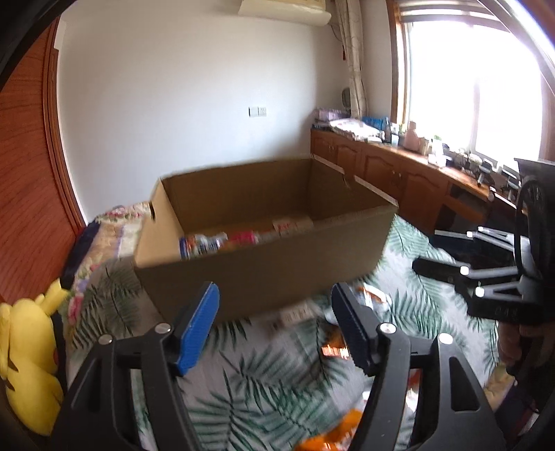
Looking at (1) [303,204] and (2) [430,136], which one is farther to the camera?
(2) [430,136]

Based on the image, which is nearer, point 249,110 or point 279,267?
point 279,267

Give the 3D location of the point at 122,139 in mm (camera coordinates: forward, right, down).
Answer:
(1384, -1341, -798)

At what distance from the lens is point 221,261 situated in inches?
7.03

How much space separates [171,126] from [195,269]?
1.859 meters

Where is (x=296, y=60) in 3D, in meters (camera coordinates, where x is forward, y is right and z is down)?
(1.599, 0.195, -1.668)

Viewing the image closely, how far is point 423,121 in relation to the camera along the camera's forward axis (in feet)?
4.371

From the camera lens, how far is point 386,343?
6.5cm

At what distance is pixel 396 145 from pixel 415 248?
58.05 inches

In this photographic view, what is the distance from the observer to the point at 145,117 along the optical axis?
1385 millimetres

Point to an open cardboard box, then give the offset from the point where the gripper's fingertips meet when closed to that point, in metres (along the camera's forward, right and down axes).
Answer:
(264, 274), offset (0.078, -0.012, 0.009)

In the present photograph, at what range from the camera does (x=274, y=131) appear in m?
1.955

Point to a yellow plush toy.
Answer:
[28, 364]

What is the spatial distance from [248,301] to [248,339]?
49 mm

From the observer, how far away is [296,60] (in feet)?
5.242

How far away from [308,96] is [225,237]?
2093 mm

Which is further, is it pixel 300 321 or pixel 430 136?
pixel 430 136

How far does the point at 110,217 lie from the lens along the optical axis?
3.002 feet

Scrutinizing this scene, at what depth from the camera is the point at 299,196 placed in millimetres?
451
